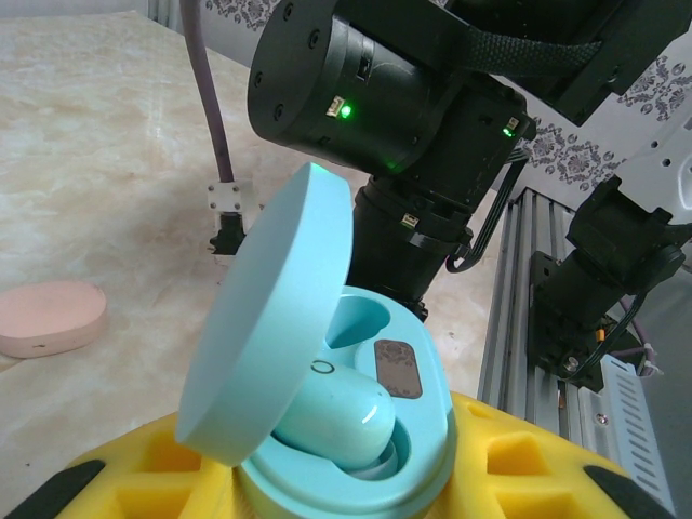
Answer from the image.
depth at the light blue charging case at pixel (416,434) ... 2.8 in
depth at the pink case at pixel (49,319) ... 9.4 in
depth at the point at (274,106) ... 6.2 in
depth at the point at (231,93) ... 23.9 in
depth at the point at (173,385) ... 10.2 in
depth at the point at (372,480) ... 2.7 in
